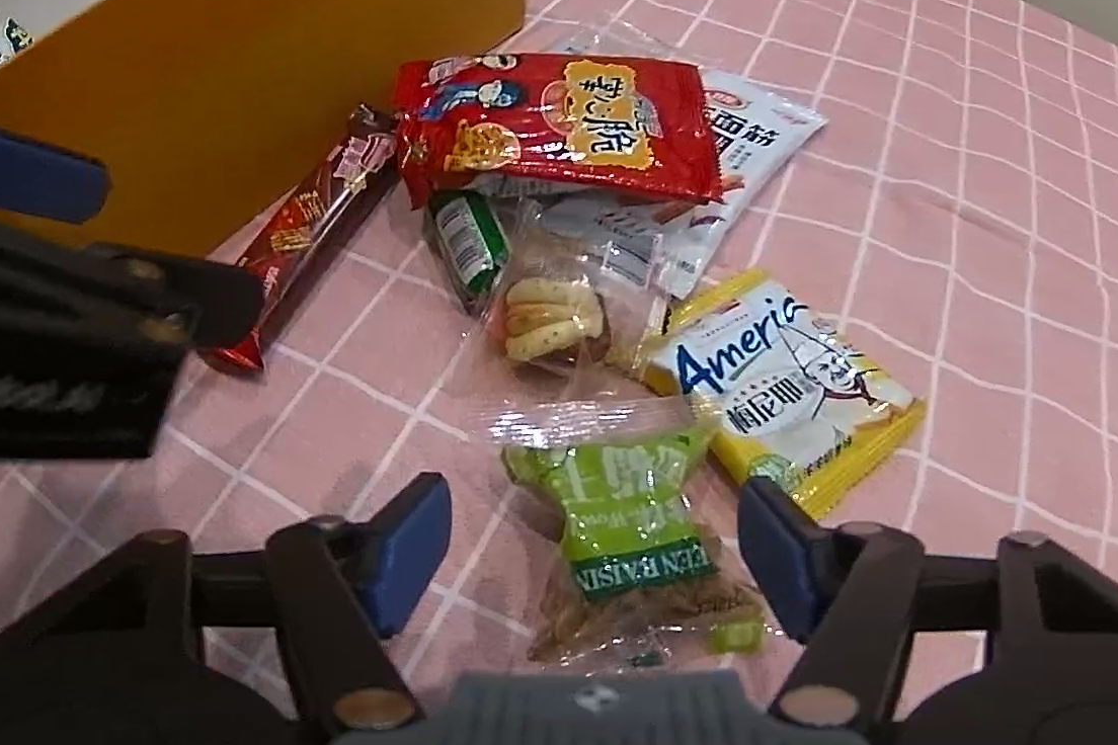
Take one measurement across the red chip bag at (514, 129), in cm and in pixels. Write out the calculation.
Physical size ≈ 11.3 cm
Opposite edges: (400, 131), (709, 127)
Apparent size = sqrt((709 - 400)^2 + (131 - 127)^2) = 309 px
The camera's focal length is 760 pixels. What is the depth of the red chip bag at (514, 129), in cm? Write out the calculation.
Depth = focal length * physical size / apparent size = 760 * 11.3 / 309 = 27.8 cm
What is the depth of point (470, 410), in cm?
23.2
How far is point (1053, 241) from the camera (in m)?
0.296
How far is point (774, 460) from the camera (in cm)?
20.6
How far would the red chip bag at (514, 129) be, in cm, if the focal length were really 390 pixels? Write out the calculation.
Depth = focal length * physical size / apparent size = 390 * 11.3 / 309 = 14.3 cm
